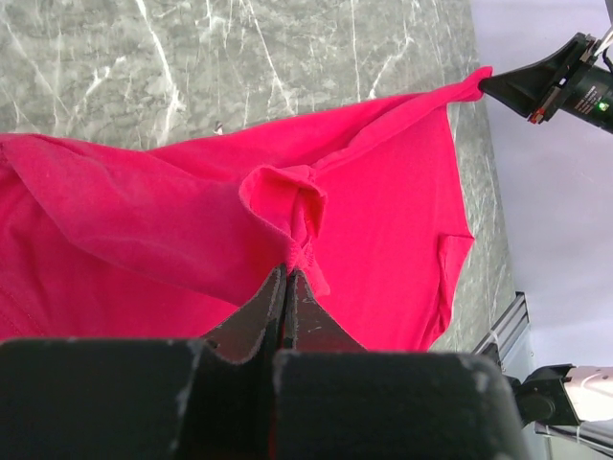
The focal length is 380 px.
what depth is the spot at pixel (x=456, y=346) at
59.2 cm from the camera.
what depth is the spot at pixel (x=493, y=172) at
72.6 cm from the camera.
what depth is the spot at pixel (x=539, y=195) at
71.5 cm from the camera.
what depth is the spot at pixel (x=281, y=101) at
36.9 cm from the camera.
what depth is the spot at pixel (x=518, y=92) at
48.6 cm from the camera.
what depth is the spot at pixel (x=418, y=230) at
52.0 cm from the camera.
